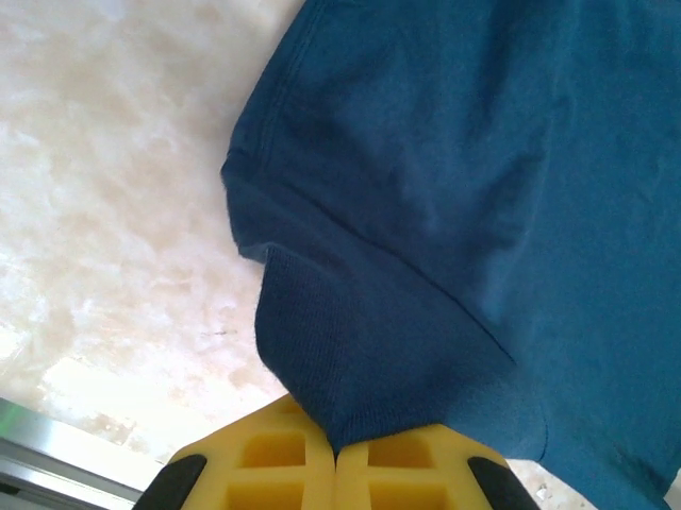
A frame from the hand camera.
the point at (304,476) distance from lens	60 mm.
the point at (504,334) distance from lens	281 mm.
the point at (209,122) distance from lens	211 mm.
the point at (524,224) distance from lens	274 mm.
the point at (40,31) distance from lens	177 mm.
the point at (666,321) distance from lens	333 mm.
